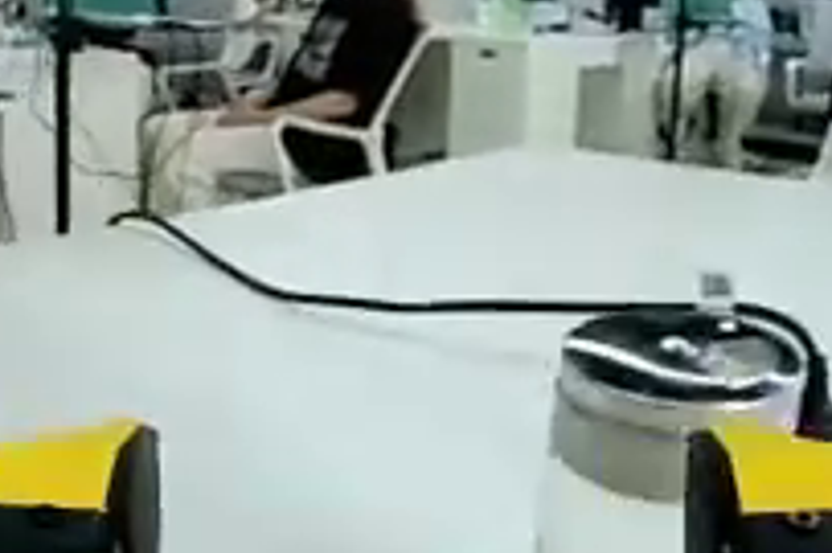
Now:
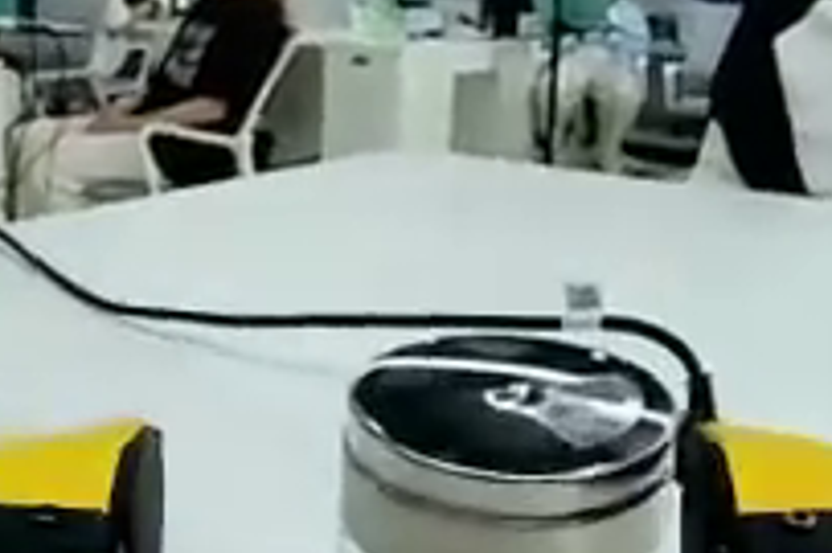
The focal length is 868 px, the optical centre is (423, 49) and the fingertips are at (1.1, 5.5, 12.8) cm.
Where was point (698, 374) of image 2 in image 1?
[815, 355]
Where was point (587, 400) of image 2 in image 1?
[738, 356]
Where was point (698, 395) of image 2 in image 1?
[815, 371]
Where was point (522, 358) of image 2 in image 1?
[679, 327]
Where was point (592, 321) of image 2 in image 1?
[724, 306]
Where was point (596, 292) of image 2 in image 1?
[727, 281]
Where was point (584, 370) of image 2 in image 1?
[730, 337]
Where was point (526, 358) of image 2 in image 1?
[682, 327]
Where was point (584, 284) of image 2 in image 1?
[716, 273]
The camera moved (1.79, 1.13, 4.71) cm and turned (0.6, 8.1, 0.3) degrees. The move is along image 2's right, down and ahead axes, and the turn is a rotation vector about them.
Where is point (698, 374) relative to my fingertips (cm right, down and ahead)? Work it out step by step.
In image 1: (815, 355)
Lens distortion: too large to triangulate
Depth by eye: about 30.6 cm
Right of the camera: about 10.6 cm
Down from the camera: about 12.6 cm
Offset = (right, down, depth) - fingertips = (10.6, 12.6, 30.6) - (1.1, 5.5, 12.8) = (9.5, 7.1, 17.8) cm
Is that point where the fingertips would close? no
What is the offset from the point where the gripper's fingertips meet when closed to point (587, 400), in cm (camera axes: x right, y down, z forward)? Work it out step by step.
In image 1: (738, 356)
Lens distortion: too large to triangulate
Depth by eye: about 12.8 cm
Right of the camera: about 2.6 cm
Down from the camera: about 5.6 cm
Offset = (right, down, depth) - fingertips = (2.6, 5.6, 12.8) - (1.1, 5.5, 12.8) = (1.5, 0.1, 0.0) cm
Is that point where the fingertips would close? yes
